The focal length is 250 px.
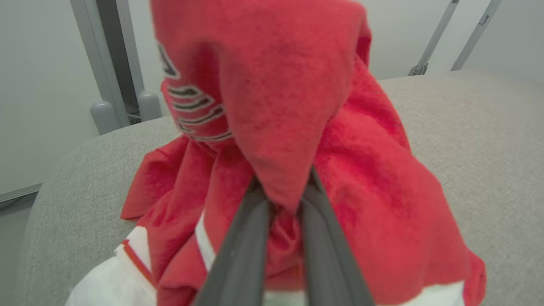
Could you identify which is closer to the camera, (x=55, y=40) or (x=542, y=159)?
(x=542, y=159)

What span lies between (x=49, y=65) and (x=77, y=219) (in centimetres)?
34.9

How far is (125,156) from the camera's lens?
0.791 feet

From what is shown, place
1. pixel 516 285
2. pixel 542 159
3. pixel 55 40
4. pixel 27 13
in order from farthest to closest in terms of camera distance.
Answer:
pixel 55 40
pixel 27 13
pixel 542 159
pixel 516 285

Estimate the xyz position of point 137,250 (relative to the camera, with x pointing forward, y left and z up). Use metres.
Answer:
(0.137, 0.073, -0.053)

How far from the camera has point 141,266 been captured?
13.2cm

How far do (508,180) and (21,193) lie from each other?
0.825 metres

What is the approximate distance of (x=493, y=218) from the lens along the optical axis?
0.211m

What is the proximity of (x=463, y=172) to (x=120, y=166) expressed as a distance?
35.3 cm

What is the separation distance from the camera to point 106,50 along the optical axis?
426mm

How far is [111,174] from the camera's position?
22.3 centimetres

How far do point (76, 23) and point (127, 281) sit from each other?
1.426ft

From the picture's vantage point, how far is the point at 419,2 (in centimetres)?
72.8

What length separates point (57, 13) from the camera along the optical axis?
0.357 metres

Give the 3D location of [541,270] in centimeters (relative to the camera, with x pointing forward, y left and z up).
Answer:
(17.6, -22.0, -9.7)

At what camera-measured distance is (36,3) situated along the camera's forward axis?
0.336 m

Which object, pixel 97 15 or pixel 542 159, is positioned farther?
pixel 97 15

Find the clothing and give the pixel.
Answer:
[280,88]

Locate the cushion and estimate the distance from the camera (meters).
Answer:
(509, 154), 0.296 meters
